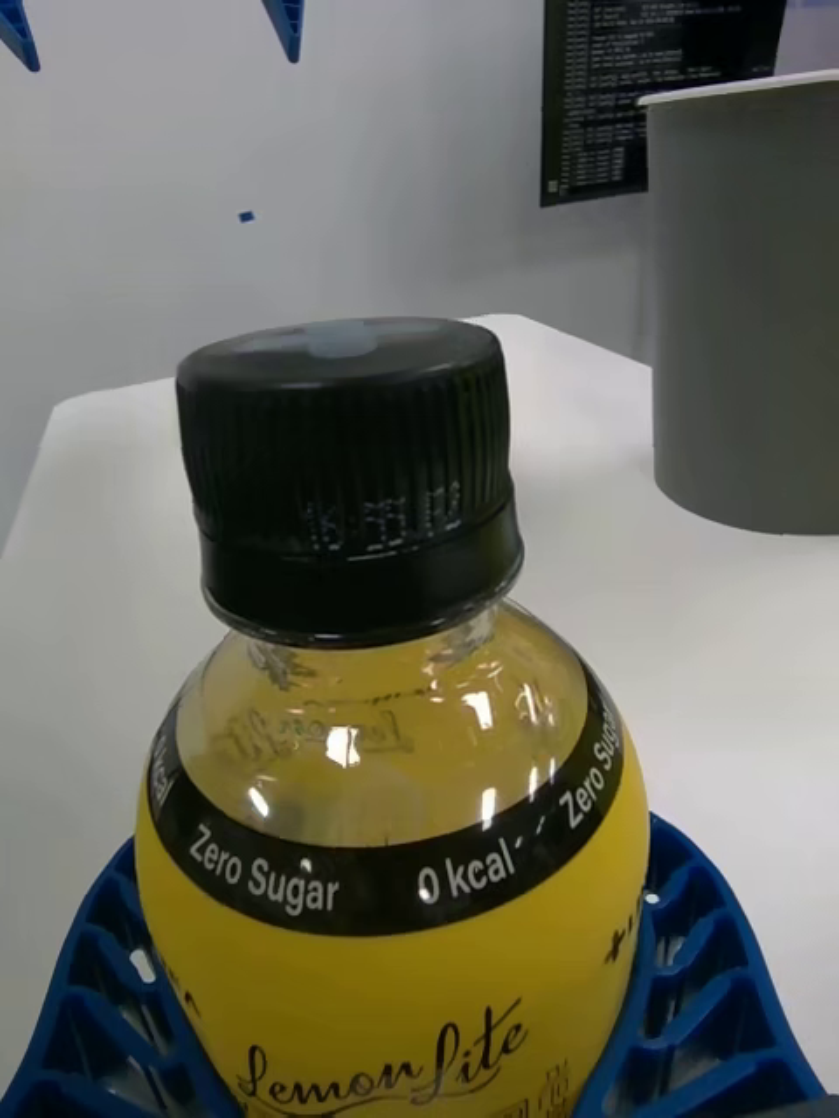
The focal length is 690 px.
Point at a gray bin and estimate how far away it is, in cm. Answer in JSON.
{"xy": [743, 207], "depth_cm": 32.5}
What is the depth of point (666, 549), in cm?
41.2
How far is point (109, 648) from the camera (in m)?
0.377
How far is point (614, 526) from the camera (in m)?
0.441
